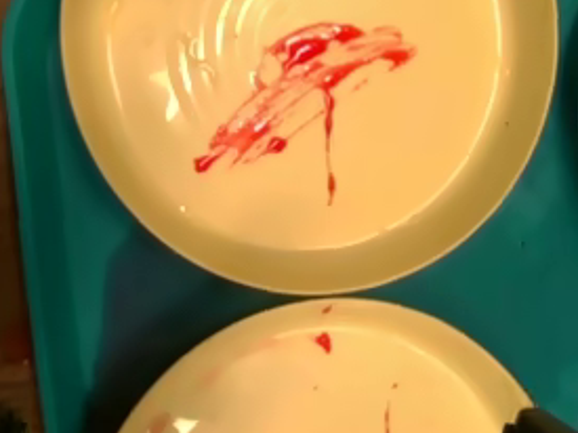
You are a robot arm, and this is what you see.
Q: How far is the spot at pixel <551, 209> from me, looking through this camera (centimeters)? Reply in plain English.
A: The camera is separated from the spot at pixel <551, 209> by 29.8 centimeters.
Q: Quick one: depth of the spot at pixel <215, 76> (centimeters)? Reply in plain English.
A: Along the camera's viewing axis, the spot at pixel <215, 76> is 25.3 centimeters out.
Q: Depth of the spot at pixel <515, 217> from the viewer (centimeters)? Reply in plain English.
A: From where the picture was taken, the spot at pixel <515, 217> is about 29.4 centimeters away.
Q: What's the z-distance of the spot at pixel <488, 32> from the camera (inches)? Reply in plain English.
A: The spot at pixel <488, 32> appears at a camera distance of 10.8 inches.
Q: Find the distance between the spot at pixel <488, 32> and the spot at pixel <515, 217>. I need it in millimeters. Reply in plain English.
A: Taking depth into account, the spot at pixel <488, 32> and the spot at pixel <515, 217> are 79 millimeters apart.
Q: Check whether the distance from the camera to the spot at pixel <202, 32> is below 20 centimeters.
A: No.
